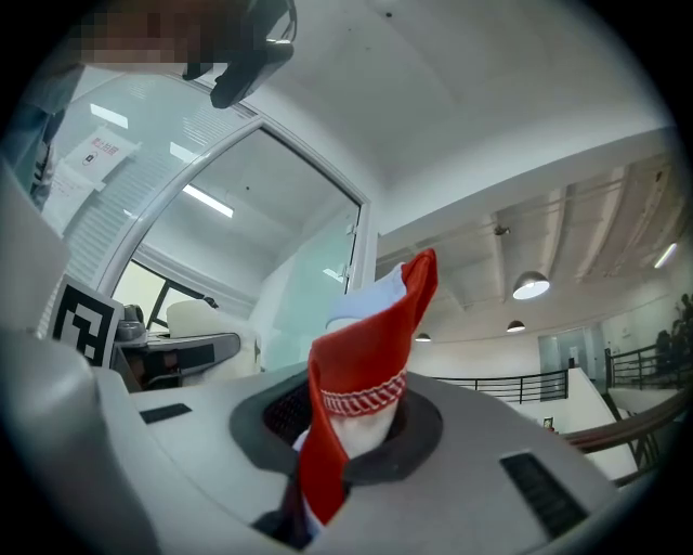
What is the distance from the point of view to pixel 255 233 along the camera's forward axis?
3.122m

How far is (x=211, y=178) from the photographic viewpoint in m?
2.020

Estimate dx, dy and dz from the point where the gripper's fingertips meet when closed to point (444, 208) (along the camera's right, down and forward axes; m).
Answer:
(0.595, -0.468, 0.732)

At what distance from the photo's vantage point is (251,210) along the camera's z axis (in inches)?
104.35

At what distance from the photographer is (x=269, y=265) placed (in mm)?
3372

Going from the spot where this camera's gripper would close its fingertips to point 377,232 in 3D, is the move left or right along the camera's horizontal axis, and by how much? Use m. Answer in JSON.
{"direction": "right", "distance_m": 0.233}

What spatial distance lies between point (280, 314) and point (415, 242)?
125.1 cm

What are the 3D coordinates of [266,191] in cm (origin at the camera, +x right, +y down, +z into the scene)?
(-128.5, -143.1, 234.3)

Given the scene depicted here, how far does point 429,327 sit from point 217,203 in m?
6.388

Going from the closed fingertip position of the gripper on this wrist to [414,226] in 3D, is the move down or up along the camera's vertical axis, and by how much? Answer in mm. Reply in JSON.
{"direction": "up", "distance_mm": 400}

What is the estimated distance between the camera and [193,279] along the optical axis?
2470 millimetres

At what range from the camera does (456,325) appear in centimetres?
455.1

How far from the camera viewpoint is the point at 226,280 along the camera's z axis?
8.903ft

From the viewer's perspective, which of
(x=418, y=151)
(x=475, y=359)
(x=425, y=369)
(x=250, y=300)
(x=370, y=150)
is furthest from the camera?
(x=425, y=369)

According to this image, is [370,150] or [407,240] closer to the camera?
[407,240]

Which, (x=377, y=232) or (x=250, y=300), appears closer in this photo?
(x=377, y=232)

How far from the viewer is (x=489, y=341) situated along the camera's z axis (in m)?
3.680

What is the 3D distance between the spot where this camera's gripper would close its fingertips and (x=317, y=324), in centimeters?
82.0

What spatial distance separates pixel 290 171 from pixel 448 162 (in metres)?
2.044

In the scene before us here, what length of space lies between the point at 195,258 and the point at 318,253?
2.755 m

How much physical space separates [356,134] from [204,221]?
3.170m

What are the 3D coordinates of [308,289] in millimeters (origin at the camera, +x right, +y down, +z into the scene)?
(-270, 83, 1163)

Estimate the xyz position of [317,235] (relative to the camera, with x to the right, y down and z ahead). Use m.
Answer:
(-0.263, -0.409, 1.519)

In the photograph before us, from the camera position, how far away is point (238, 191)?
7.589 ft

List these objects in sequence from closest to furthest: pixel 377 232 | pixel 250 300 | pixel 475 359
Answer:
1. pixel 377 232
2. pixel 250 300
3. pixel 475 359

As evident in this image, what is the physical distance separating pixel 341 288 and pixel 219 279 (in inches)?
115.16

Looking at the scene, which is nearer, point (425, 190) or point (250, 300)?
point (425, 190)
